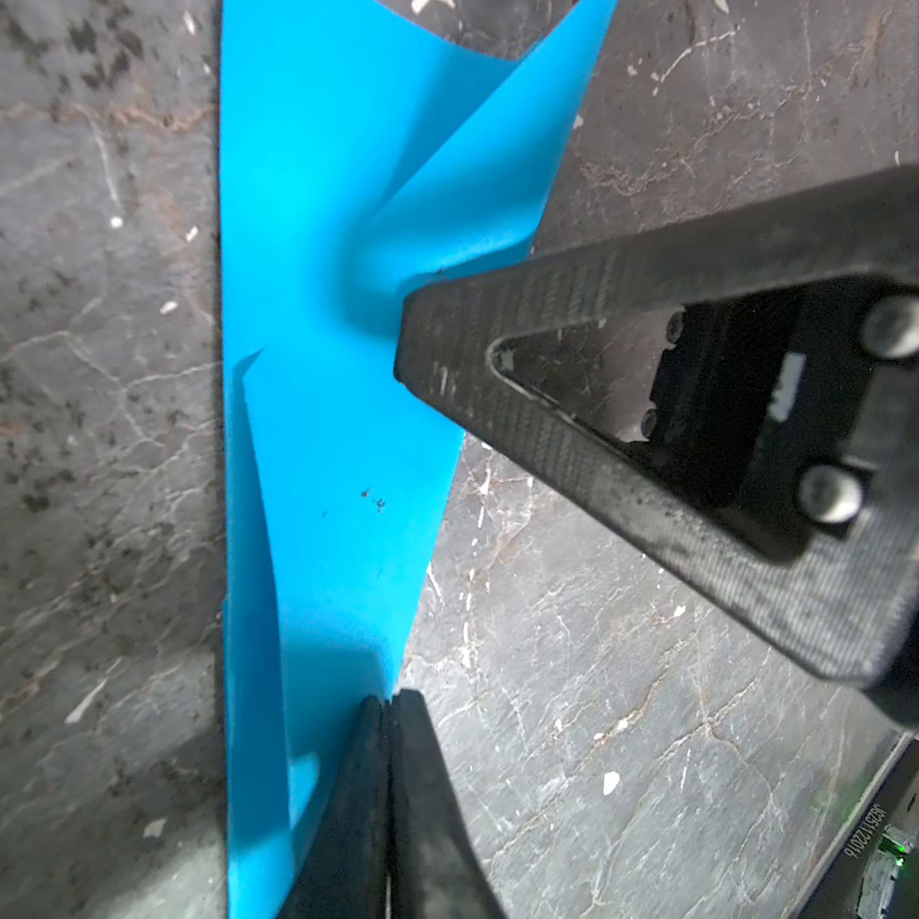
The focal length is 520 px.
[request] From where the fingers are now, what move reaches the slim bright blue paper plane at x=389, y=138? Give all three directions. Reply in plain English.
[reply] Seen from the gripper's frame, the fingertips reach the slim bright blue paper plane at x=389, y=138 by moving 0.001 m right, 0.091 m up and 0.051 m forward.
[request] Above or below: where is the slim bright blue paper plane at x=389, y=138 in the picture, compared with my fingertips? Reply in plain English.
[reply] The slim bright blue paper plane at x=389, y=138 appears above the fingertips in the picture.
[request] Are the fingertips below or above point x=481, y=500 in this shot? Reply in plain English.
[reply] The fingertips appear below point x=481, y=500 in the shot.
